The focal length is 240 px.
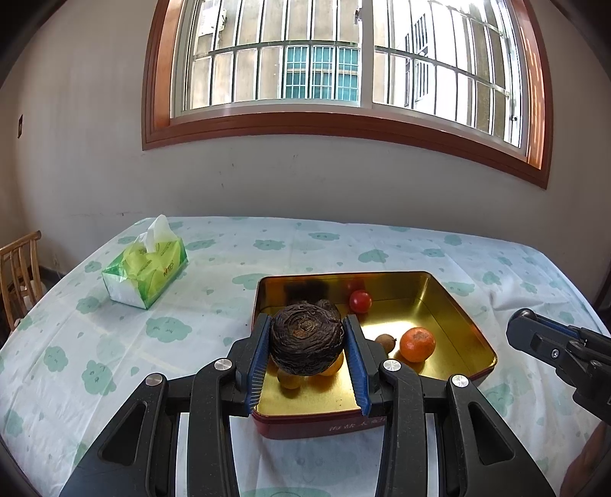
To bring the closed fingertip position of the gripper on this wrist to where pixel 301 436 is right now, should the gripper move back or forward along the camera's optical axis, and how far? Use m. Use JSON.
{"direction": "forward", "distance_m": 0.022}

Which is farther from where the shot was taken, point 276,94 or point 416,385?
point 276,94

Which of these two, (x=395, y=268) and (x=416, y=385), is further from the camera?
(x=395, y=268)

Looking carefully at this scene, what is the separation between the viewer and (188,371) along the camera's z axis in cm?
20.7

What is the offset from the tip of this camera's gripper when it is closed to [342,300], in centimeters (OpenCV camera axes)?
(4.8, 2.1, 18.4)

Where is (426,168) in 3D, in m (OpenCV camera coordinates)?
(0.357, -0.270, 0.602)

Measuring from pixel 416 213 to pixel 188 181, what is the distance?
747 mm

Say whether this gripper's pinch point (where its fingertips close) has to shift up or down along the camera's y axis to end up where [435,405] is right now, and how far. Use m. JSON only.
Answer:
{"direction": "down", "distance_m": 0.018}

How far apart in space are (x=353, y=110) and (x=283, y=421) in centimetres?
76.0

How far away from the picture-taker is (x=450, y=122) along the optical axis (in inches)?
23.76

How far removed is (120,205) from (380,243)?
1001 mm

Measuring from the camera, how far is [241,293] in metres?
0.332

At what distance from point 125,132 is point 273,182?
0.651m

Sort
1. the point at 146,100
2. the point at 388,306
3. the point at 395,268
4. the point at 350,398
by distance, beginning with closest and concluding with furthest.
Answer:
the point at 350,398 < the point at 388,306 < the point at 395,268 < the point at 146,100

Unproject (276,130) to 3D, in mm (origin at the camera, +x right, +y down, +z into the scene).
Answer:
(-88, -364, 593)

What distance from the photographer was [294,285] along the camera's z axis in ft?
0.959

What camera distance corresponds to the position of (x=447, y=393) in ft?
0.207

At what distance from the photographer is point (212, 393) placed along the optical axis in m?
0.064

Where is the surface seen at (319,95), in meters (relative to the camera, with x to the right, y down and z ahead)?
(0.046, -0.605, 0.715)

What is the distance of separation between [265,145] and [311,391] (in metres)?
0.636

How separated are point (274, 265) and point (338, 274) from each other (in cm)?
14.5

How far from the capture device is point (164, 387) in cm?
6.3

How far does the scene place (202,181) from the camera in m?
0.686

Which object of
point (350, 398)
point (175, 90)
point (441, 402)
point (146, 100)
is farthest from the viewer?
point (175, 90)

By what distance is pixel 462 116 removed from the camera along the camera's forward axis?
0.671m

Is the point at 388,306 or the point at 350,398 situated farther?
the point at 388,306

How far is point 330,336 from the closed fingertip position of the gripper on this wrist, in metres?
0.028
